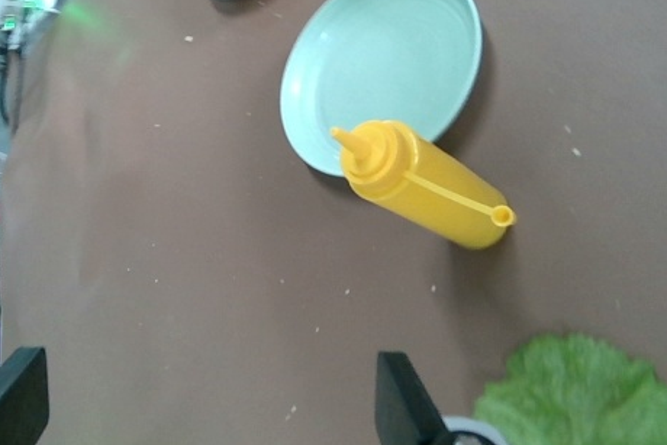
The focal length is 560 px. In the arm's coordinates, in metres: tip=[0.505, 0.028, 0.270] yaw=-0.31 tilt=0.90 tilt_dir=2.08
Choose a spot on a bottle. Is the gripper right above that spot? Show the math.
Bottle: at (390, 165)
Spot straight below the gripper: (533, 392)
Error right in the image ≈ -0.002 m
Error up in the image ≈ 0.107 m
Image right, in the arm's axes = (cos(yaw), sin(yaw)) = (cos(-0.31), sin(-0.31)) = (0.952, -0.305)
Image up, in the arm's axes = (-sin(yaw), cos(yaw)) = (0.305, 0.952)
Move = error right × image right + error up × image up = -0.002 × (0.952, -0.305) + 0.107 × (0.305, 0.952) = (0.031, 0.102) m
New position = tip + move = (0.505, 0.028) + (0.031, 0.102) = (0.536, 0.130) m
Length of the move = √(0.031² + 0.102²) = 0.107 m
Lined up (within 0.02 m)? 0.107 ≥ 0.02, so no
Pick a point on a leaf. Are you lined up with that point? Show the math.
Leaf: at (572, 396)
Spot straight below the gripper: (533, 392)
Error right in the image ≈ 0.021 m
Error up in the image ≈ -0.004 m
Image right, in the arm's axes = (cos(yaw), sin(yaw)) = (cos(-0.31), sin(-0.31)) = (0.952, -0.305)
Image up, in the arm's axes = (-sin(yaw), cos(yaw)) = (0.305, 0.952)
Move = error right × image right + error up × image up = 0.021 × (0.952, -0.305) + (-0.004) × (0.305, 0.952) = (0.019, -0.010) m
New position = tip + move = (0.505, 0.028) + (0.019, -0.010) = (0.524, 0.018) m
Length of the move = √(0.019² + (-0.010)²) = 0.021 m
Lined up (within 0.02 m)? 0.021 ≥ 0.02, so no
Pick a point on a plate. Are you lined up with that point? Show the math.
Plate: at (390, 50)
Spot straight below the gripper: (533, 392)
Error right in the image ≈ -0.060 m
Error up in the image ≈ 0.290 m
Image right, in the arm's axes = (cos(yaw), sin(yaw)) = (cos(-0.31), sin(-0.31)) = (0.952, -0.305)
Image up, in the arm's axes = (-sin(yaw), cos(yaw)) = (0.305, 0.952)
Move = error right × image right + error up × image up = -0.060 × (0.952, -0.305) + 0.290 × (0.305, 0.952) = (0.031, 0.294) m
New position = tip + move = (0.505, 0.028) + (0.031, 0.294) = (0.536, 0.322) m
Length of the move = √(0.031² + 0.294²) = 0.296 m
Lined up (within 0.02 m)? 0.296 ≥ 0.02, so no
